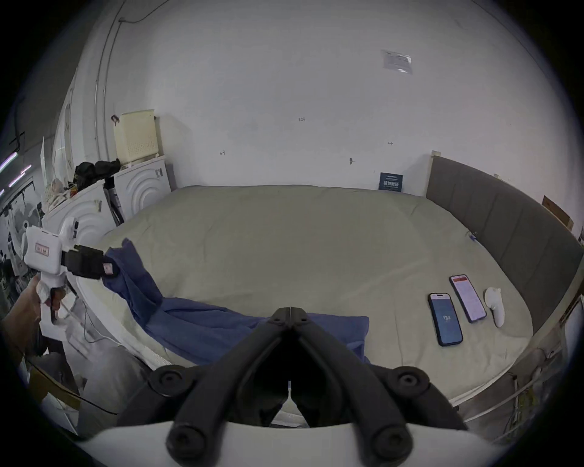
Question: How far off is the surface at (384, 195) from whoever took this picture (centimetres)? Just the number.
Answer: 96.1

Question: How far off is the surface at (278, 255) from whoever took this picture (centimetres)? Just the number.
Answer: 50.8

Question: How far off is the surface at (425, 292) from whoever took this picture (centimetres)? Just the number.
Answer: 34.7

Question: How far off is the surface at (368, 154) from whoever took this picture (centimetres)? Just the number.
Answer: 102.9

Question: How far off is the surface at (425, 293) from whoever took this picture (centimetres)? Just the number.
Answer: 34.2

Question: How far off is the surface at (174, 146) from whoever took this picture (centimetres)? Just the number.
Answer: 124.0

